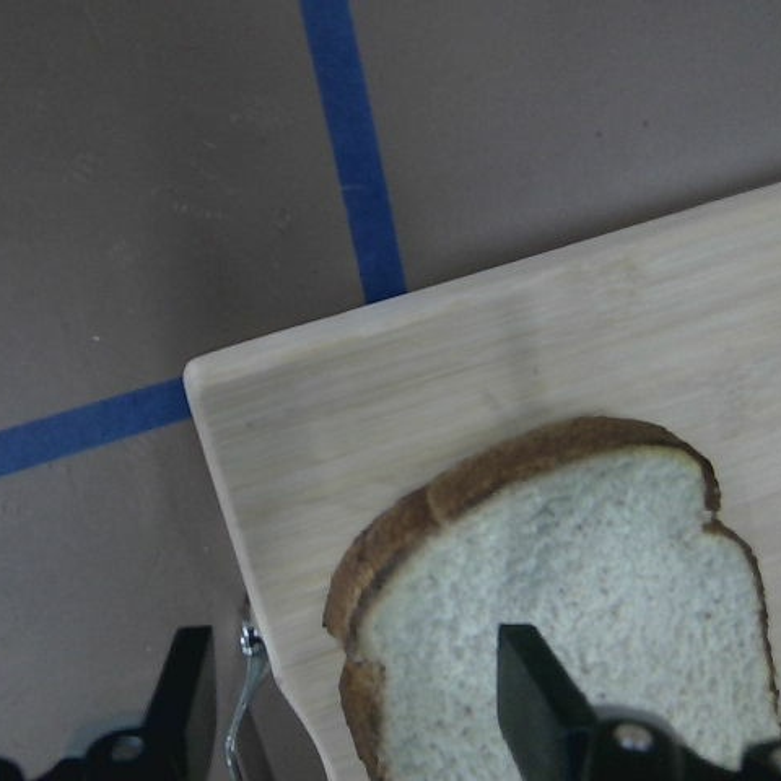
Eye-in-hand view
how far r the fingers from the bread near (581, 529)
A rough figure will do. Approximately 6 centimetres.
